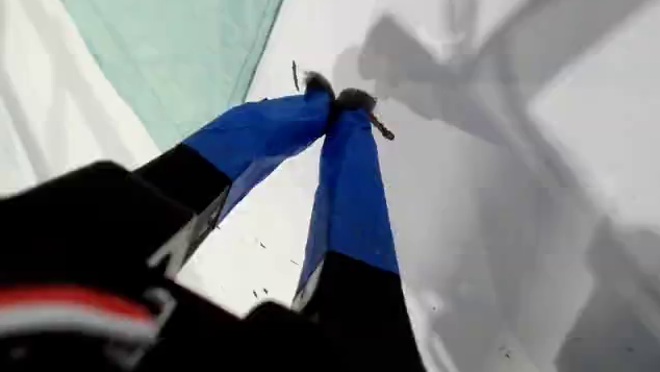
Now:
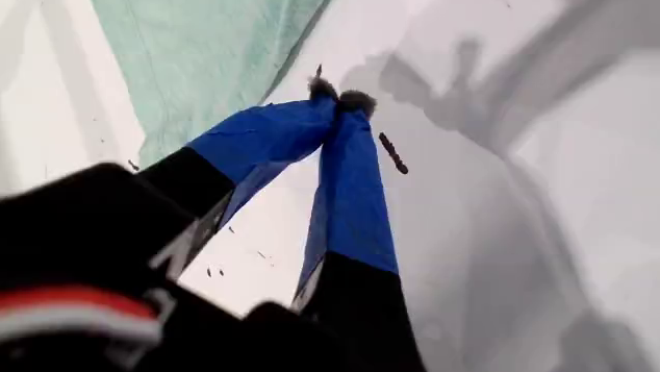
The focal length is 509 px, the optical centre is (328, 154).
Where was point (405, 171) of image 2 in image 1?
[391, 137]
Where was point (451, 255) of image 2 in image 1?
[455, 205]
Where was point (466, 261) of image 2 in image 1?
[470, 205]
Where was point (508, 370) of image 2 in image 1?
[546, 310]
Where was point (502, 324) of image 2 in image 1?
[524, 261]
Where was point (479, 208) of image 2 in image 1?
[465, 147]
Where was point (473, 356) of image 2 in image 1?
[507, 306]
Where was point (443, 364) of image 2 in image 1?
[482, 323]
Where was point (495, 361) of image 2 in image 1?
[529, 304]
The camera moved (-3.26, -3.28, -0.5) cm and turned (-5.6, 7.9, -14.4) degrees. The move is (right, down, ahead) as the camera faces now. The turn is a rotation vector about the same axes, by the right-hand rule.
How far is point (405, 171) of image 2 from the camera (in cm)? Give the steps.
Match in image 1: (391, 137)
Lens distortion: small
Corrected for the turn = (391, 137) rotated by (5.6, -7.9, 14.4) degrees = (330, 95)
Parallax in y = 95 − 171 = -76 px
Pixels from centre = 95 − 154 = -59 px
Depth = (focal length × move down − pixels from centre × move ahead) ÷ parallax = (509 × (-3.28) − (-59) × (-0.5)) ÷ (-76) = (-1669.52 − 29.5) ÷ (-76) = -1699.02 ÷ (-76) = 22.4 cm
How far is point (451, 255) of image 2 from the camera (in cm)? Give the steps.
Match in image 1: (455, 205)
Lens distortion: small
Corrected for the turn = (455, 205) rotated by (5.6, -7.9, 14.4) degrees = (373, 175)
Parallax in y = 175 − 255 = -80 px
Pixels from centre = 175 − 154 = 21 px
Depth = (focal length × move down − pixels from centre × move ahead) ÷ parallax = (509 × (-3.28) − 21 × (-0.5)) ÷ (-80) = (-1669.52 − (-10.5)) ÷ (-80) = -1659.02 ÷ (-80) = 20.7 cm
